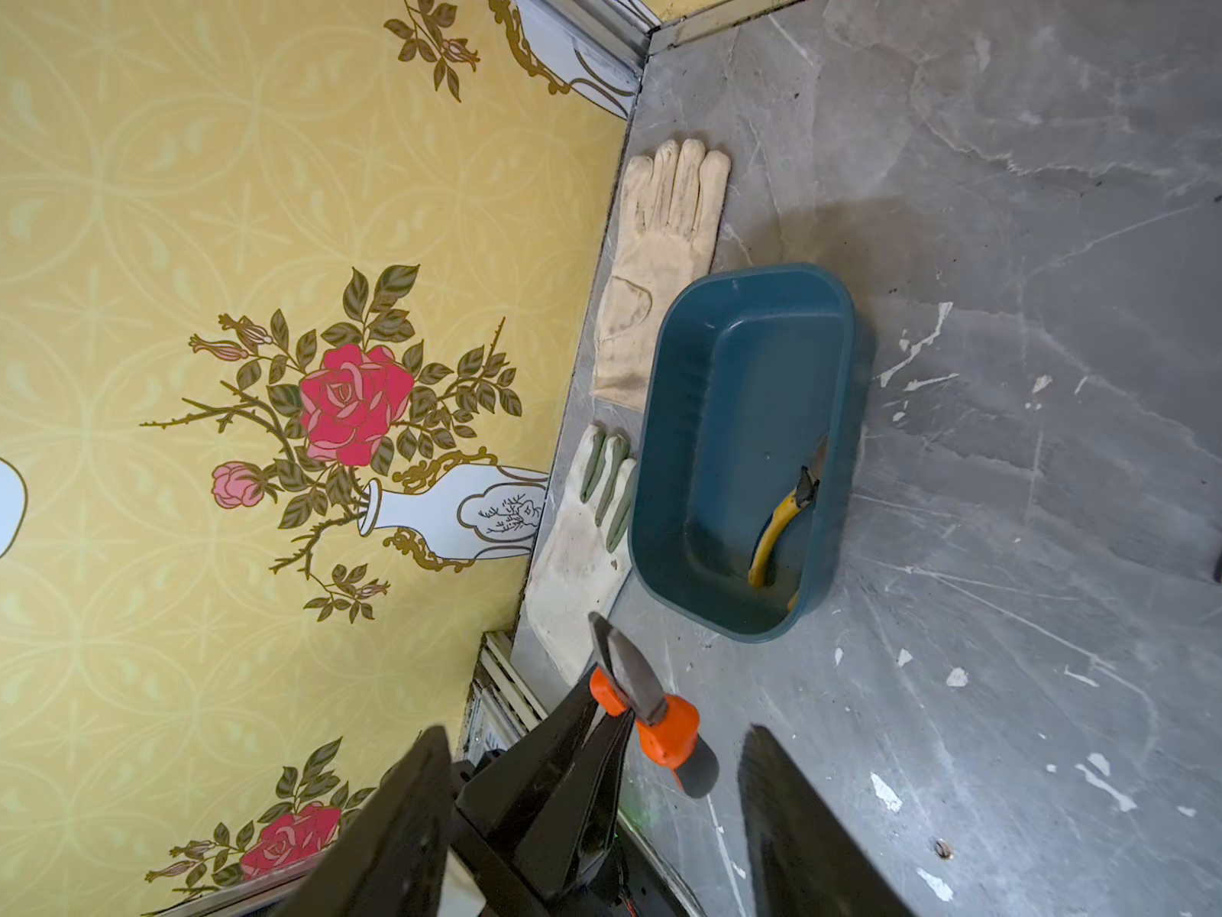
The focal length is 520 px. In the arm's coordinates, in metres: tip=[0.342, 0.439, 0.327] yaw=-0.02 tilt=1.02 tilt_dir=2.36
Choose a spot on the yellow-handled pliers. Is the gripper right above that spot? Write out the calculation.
Yellow-handled pliers: at (800, 498)
Where the gripper would land: (1011, 623)
Gap right in the image ~ -0.110 m
Gap up in the image ~ 0.074 m
Image right, in the arm's axes = (cos(yaw), sin(yaw)) = (cos(-0.02), sin(-0.02)) = (1.000, -0.020)
Image up, in the arm's axes = (-sin(yaw), cos(yaw)) = (0.020, 1.000)
Move = gap right * image right + gap up * image up = -0.110 * (1.000, -0.020) + 0.074 * (0.020, 1.000) = (-0.109, 0.076) m
Target = tip + move = (0.342, 0.439) + (-0.109, 0.076) = (0.233, 0.515) m
Length of the move = sqrt((-0.109)**2 + 0.076**2) = 0.133 m
Lined up (within 0.02 m)? 0.133 >= 0.02, so no
